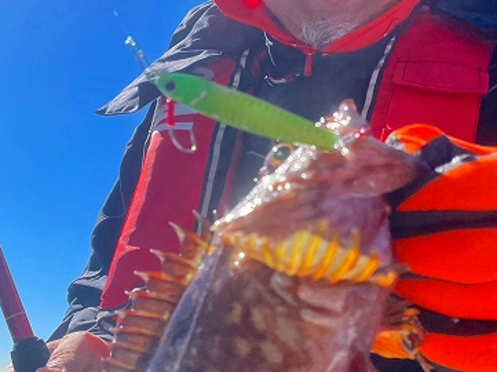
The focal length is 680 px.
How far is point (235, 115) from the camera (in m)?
0.21
